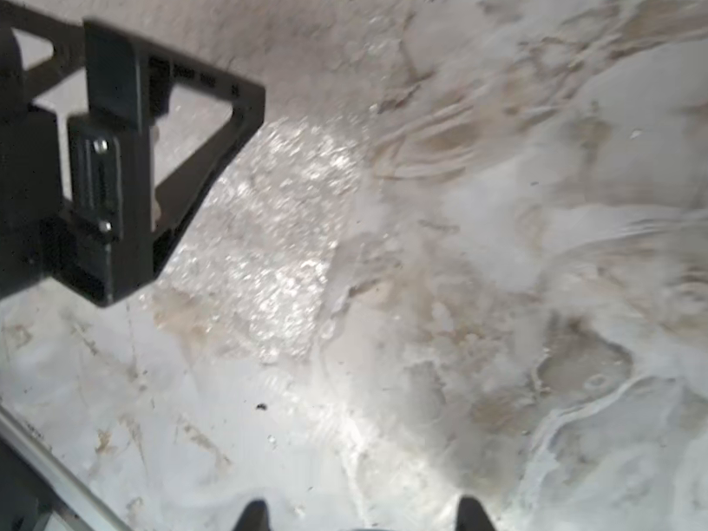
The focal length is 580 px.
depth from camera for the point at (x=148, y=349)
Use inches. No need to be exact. 12
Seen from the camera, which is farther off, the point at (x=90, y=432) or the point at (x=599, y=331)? point at (x=90, y=432)
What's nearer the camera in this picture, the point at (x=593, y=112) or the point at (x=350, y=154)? point at (x=593, y=112)
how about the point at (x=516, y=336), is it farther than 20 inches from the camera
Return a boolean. false
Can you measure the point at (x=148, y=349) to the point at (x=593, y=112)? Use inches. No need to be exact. 9
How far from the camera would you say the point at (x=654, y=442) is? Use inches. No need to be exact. 9
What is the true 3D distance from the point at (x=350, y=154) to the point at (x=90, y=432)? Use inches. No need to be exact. 8
